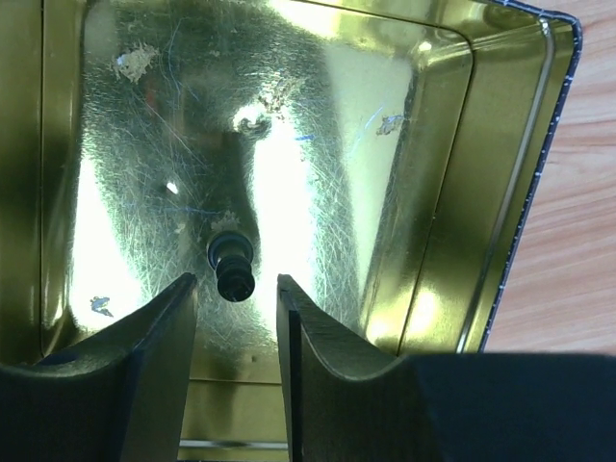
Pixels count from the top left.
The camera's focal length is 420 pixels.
**Question:** What forward distance along the gripper's pointing direction separates the fingertips from the open gold tin at (512, 192)? Answer in m.
**Answer:** 0.020m.

**Question:** Test item: indicate whether the open gold tin at (512, 192) is located left or right of the gripper.
**Answer:** Right.

